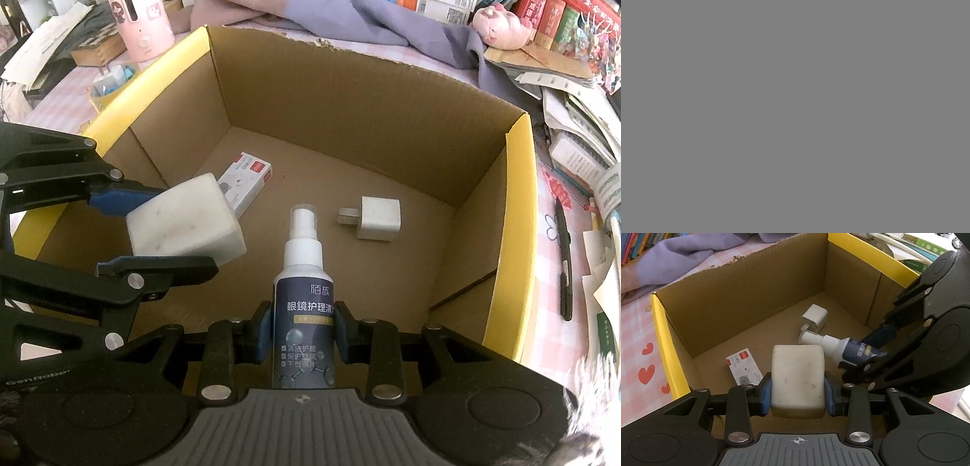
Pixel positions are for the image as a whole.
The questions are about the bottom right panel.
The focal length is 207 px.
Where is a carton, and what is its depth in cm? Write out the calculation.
Location: (743, 367)
Opposite edges: (732, 375), (756, 364)
Span in pixels = √((756 - 732)² + (375 - 364)²) = 26 px
Real span ≈ 3.1 cm
Distance = focal length × real span / span in pixels = 207 × 3.1 / 26 = 24.7 cm
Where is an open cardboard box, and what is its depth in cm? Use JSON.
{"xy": [743, 290], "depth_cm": 24.3}
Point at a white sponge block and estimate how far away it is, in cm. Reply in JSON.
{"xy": [797, 379], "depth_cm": 13.5}
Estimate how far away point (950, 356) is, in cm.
8.3
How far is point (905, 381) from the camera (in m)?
0.103
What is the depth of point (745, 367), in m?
0.235
